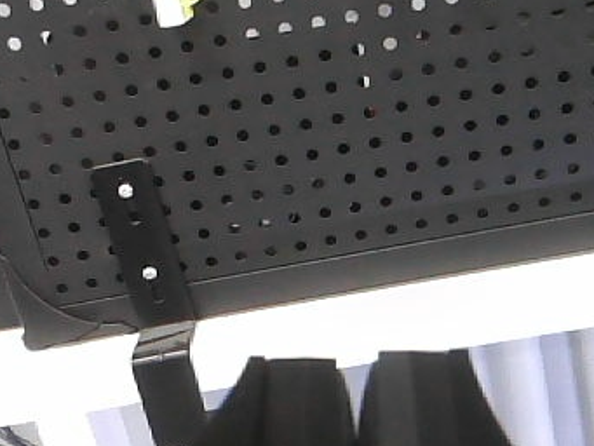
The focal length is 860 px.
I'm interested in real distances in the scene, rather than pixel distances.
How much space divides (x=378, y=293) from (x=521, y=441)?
0.856m

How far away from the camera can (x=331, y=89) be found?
1.383 feet

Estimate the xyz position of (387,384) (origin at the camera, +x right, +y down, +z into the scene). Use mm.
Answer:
(11, 19, 102)

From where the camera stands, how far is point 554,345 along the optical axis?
124.3cm

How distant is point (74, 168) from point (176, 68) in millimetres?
75

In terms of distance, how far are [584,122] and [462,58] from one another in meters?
0.070

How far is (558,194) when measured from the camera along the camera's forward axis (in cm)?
43.0

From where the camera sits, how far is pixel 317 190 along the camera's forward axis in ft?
1.435

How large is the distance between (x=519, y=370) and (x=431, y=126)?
889 millimetres

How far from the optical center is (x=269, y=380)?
0.345 ft

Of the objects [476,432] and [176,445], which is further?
[176,445]

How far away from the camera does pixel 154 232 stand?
1.464ft

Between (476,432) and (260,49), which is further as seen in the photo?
(260,49)

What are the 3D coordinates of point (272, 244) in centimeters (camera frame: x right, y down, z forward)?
(-1.2, 1.2, 45.1)

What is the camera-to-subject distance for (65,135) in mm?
433

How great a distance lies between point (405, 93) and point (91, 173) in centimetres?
16.2

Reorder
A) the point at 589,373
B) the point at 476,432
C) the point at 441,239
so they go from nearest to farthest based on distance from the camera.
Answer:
1. the point at 476,432
2. the point at 441,239
3. the point at 589,373

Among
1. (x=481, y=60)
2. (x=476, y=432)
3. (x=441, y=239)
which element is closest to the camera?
(x=476, y=432)

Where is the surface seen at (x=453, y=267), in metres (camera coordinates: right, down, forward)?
(0.083, 0.024, 0.450)

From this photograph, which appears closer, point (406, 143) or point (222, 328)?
point (406, 143)

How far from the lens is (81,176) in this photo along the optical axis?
0.441 m

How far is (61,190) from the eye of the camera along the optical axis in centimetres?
44.5

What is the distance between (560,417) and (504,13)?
1.012 m
